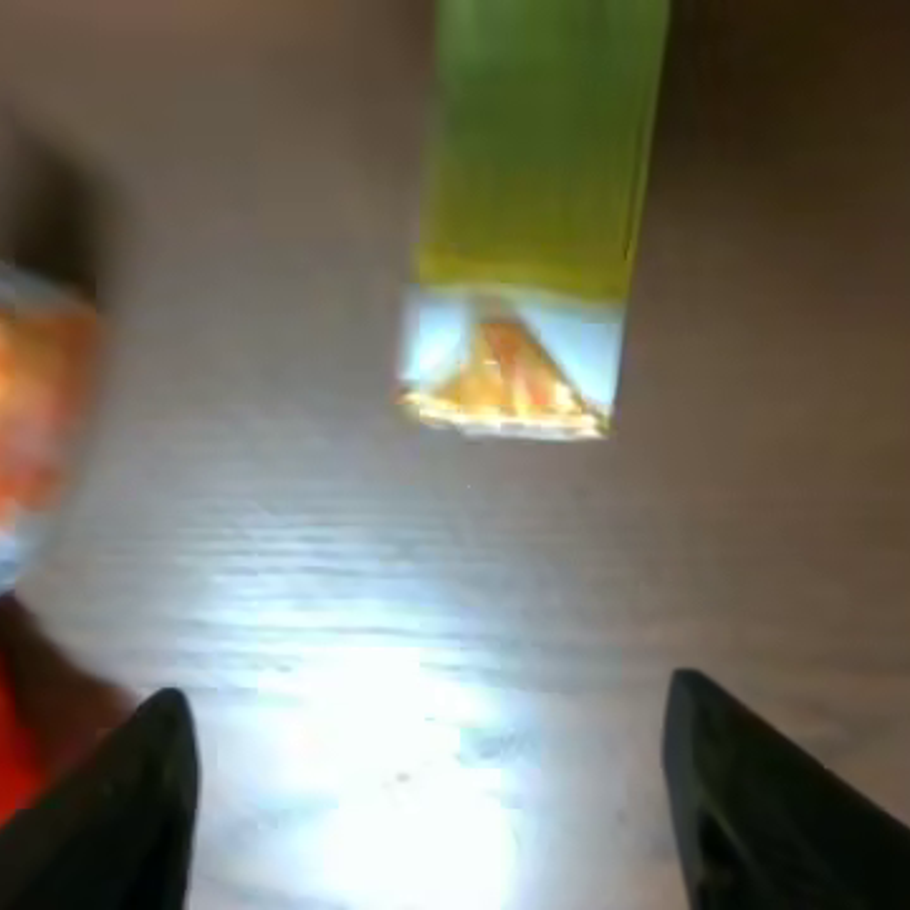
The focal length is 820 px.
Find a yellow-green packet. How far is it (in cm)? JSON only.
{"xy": [547, 61], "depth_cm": 12.8}
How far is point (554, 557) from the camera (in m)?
0.205
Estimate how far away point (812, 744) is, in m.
0.213
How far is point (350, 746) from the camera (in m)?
0.220
